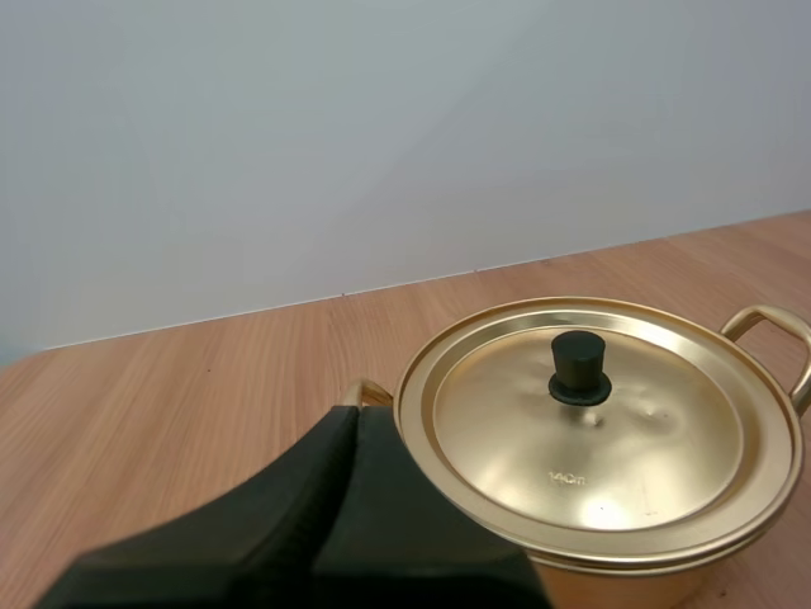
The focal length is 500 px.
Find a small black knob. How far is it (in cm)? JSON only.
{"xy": [581, 368], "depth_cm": 20.2}
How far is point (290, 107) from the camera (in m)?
0.408
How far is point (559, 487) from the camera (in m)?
0.177
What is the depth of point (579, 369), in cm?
20.3
